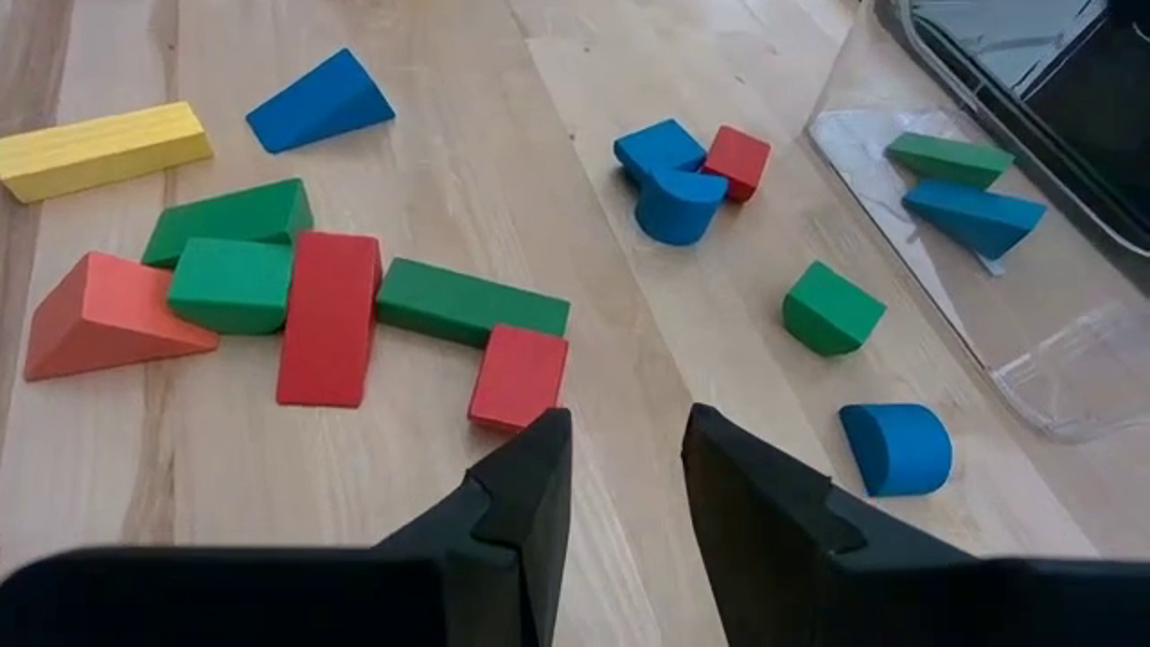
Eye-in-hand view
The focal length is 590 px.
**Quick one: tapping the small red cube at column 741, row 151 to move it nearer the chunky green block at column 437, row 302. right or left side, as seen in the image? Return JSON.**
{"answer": "right"}

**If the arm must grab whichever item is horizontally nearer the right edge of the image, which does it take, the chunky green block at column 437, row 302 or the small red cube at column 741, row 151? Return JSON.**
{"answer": "the small red cube"}

